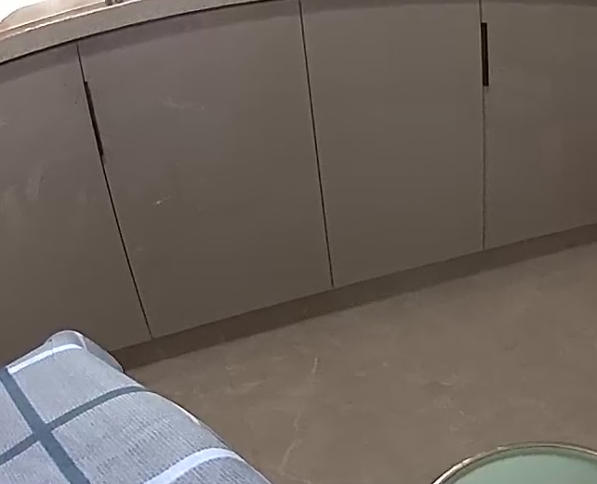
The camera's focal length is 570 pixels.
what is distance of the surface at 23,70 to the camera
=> About 37.5 in
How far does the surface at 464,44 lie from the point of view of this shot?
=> About 46.2 in
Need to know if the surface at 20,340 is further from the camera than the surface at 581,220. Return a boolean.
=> False
